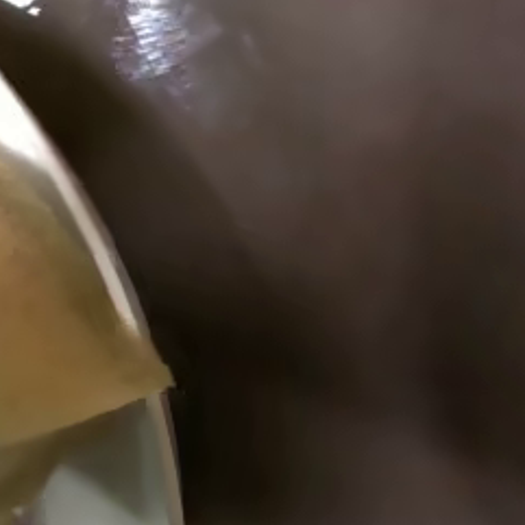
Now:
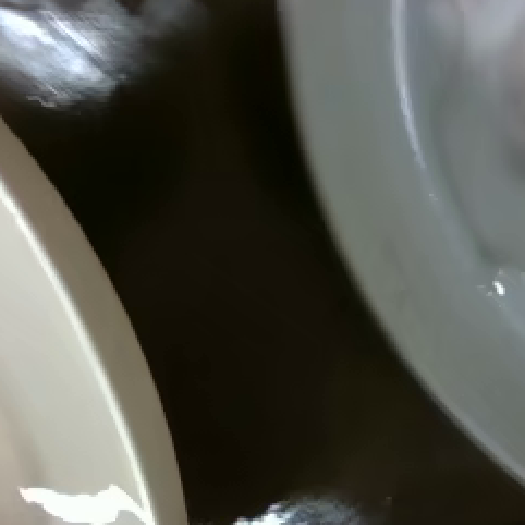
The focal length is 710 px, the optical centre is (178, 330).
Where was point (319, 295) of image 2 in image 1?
[425, 412]
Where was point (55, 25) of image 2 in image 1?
out of view
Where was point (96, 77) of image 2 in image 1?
out of view
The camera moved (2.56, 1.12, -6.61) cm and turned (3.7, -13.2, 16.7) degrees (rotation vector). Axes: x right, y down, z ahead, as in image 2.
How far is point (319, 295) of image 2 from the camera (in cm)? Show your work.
In image 1: (425, 412)
Lens distortion: small
With the camera's turn undone = (425, 412) rotated by (-3.7, 13.2, -16.7) degrees = (651, 361)
Disparity in x = 651 - 319 = 332 px
Pixels from centre = 651 - 178 = 473 px
Depth = (focal length × move right - pixels from centre × move ahead) / disparity = (710 × 2.56 - 473 × (-6.61)) / 332 = (1817.6 - (-3126.53)) / 332 = 4944.13 / 332 = 14.9 cm
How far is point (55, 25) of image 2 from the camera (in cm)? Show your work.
In image 1: out of view, so can't triangulate
Depth ≈ 16.4 cm
